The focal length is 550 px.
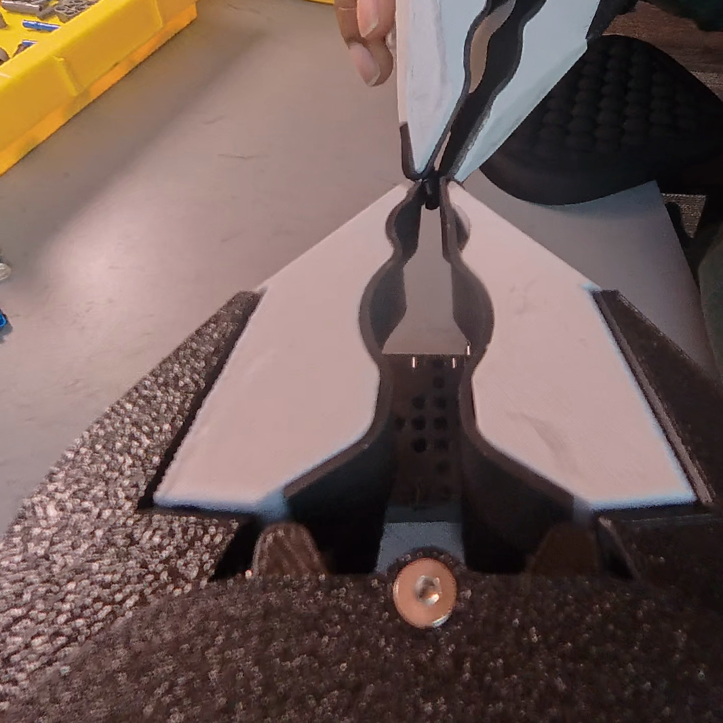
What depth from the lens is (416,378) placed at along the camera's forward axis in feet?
0.709

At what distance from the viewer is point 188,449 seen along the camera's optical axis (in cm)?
7.8

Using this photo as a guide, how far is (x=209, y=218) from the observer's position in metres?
0.286

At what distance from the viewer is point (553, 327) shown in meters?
0.087

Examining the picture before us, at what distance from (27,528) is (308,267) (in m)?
0.055

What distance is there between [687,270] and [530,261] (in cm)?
21.7

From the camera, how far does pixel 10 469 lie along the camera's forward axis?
0.764 ft

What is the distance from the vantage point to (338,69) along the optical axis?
34.4cm

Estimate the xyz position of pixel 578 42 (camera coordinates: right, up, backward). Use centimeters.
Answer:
(6.5, 9.6, -14.1)

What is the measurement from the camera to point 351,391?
0.082 meters

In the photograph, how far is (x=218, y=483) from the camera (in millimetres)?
74

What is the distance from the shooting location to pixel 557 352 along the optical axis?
8.3 cm

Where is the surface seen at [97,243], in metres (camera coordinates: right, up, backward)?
(-0.125, 0.061, -0.280)

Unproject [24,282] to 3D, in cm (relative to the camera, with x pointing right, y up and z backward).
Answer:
(-14.9, 4.0, -27.0)

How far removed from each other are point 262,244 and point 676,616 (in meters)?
0.252
